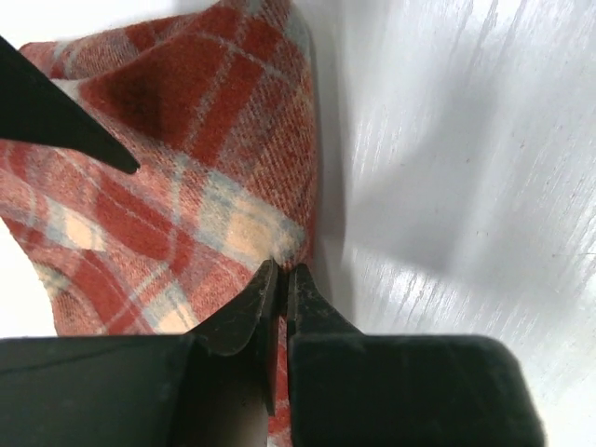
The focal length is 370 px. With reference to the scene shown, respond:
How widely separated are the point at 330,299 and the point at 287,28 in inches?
4.60

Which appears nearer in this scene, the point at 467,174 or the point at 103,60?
the point at 467,174

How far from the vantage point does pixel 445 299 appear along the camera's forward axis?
14.4 centimetres

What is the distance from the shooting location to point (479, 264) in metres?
0.133

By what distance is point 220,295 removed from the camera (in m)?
0.183

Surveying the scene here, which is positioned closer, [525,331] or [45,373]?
[45,373]

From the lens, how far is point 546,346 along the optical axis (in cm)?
13.0

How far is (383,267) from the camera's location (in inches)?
6.05

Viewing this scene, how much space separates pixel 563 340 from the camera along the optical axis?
0.127 metres

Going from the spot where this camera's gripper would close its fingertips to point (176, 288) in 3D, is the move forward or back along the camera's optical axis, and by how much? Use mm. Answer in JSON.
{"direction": "forward", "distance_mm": 54}

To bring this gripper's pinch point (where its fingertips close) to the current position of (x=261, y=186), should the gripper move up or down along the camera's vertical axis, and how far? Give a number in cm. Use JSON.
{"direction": "up", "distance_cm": 3.1}

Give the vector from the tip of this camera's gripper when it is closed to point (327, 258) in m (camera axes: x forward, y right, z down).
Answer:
(0.016, 0.018, 0.000)

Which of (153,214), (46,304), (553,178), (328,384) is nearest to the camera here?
(328,384)

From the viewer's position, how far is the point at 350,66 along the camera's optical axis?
0.445 feet

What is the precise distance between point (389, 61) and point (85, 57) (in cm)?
15.3

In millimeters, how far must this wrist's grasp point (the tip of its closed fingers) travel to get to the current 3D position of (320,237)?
23

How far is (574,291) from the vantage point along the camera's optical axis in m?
0.120

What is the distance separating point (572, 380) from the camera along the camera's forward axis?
129mm

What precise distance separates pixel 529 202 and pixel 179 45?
0.144 meters

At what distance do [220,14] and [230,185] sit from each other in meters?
0.066

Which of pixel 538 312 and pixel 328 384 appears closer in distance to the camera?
pixel 328 384

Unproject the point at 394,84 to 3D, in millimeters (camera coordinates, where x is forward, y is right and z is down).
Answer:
(130, 34, -50)

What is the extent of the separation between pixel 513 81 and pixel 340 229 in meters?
0.082

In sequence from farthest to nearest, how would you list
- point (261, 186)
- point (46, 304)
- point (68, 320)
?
point (46, 304) → point (68, 320) → point (261, 186)

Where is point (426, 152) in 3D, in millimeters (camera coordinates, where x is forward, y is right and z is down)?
(131, 46, -25)

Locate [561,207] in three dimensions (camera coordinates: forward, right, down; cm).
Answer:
(11.5, 8.4, -0.5)
